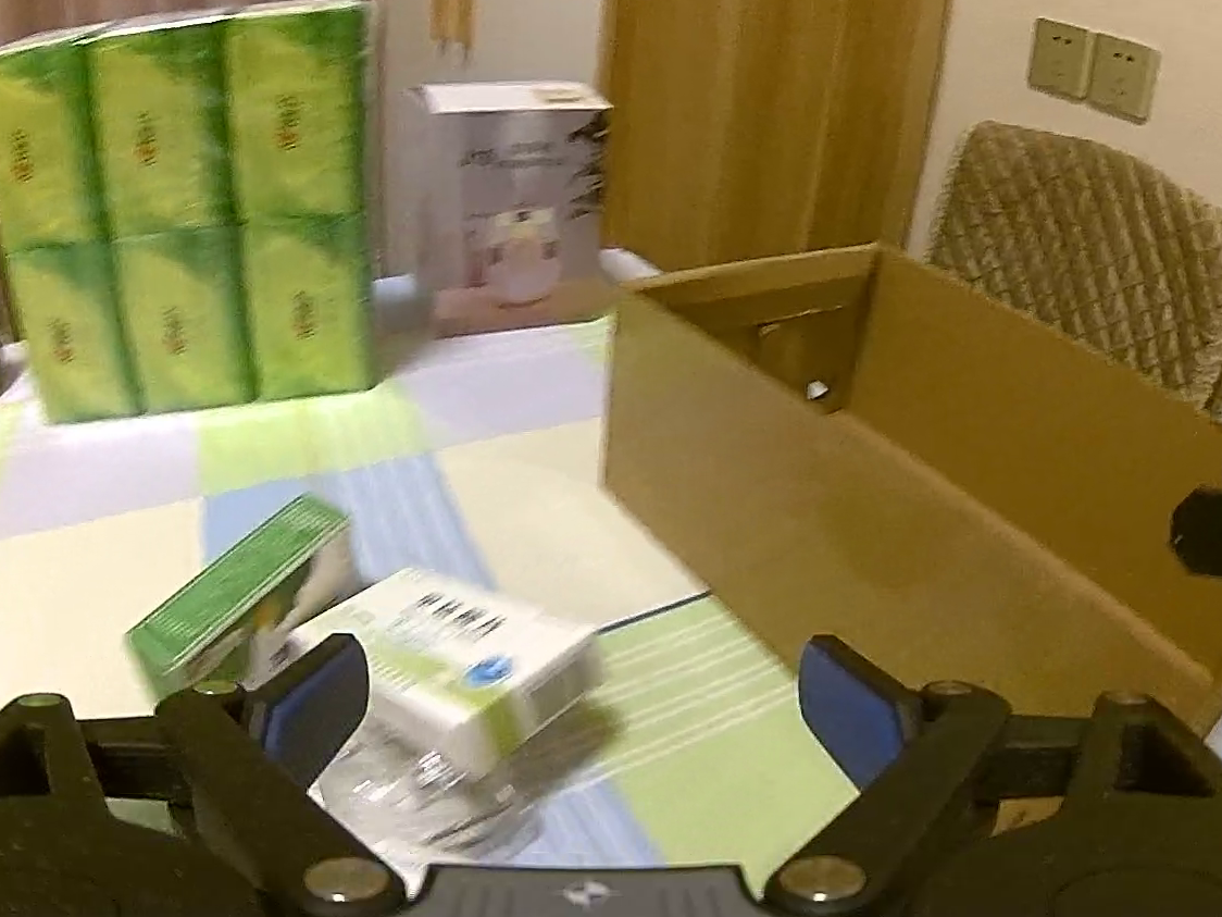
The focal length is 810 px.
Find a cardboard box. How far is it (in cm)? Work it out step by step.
Location: (507, 217)
Edges: (418, 209), (601, 205)
Apparent size = sqrt((601 - 418)**2 + (209 - 205)**2) = 183 px
Actual size ~ 13.8 cm
Depth = focal length * actual size / apparent size = 810 * 13.8 / 183 = 61.1 cm
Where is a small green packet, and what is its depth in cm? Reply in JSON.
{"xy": [296, 59], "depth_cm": 40.6}
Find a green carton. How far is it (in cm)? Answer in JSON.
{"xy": [30, 88], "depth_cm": 35.5}
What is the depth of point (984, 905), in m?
0.050
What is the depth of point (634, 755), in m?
0.318
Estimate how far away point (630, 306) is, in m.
0.398
